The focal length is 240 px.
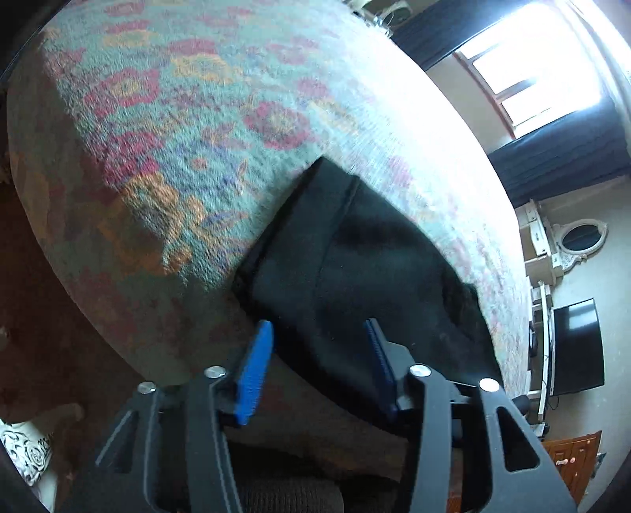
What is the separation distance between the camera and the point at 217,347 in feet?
0.457

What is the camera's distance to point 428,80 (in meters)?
0.977

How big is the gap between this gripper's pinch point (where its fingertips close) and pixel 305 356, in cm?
2.5

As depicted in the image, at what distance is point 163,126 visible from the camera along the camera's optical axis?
5.39 inches

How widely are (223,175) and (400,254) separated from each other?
16.4 cm

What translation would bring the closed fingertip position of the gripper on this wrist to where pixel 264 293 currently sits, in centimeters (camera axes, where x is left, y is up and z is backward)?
(2.9, 1.9, -0.7)

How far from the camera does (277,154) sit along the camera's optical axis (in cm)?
19.7

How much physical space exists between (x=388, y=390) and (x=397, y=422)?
1.2 centimetres

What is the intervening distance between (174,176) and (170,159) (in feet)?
0.052

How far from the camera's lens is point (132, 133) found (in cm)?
12.1

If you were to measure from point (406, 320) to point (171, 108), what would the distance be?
0.278 metres

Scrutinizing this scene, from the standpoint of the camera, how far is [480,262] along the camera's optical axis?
45.1 cm

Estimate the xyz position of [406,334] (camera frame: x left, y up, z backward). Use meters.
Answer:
(-0.080, -0.062, -0.201)

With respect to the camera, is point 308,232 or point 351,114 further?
point 351,114

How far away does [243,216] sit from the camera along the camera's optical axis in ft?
0.540

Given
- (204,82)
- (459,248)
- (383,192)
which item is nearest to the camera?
(204,82)

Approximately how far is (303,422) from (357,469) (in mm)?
131

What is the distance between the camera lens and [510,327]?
1.770 feet

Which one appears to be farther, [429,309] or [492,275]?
[492,275]

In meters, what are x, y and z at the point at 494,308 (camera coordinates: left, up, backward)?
(-0.422, -0.102, -0.454)

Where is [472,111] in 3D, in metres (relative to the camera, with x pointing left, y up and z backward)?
(-1.861, 1.832, -1.988)

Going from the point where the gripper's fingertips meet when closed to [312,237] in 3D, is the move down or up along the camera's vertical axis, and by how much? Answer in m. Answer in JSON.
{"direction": "up", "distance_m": 0.054}

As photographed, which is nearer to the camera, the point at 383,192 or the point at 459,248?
the point at 383,192

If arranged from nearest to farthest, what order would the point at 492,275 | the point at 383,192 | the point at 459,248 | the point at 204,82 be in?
1. the point at 204,82
2. the point at 383,192
3. the point at 459,248
4. the point at 492,275

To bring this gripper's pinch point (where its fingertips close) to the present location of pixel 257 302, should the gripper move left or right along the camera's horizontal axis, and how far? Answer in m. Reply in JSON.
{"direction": "left", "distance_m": 0.033}

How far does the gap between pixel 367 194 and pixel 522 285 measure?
44.32 inches

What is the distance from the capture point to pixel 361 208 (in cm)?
19.7
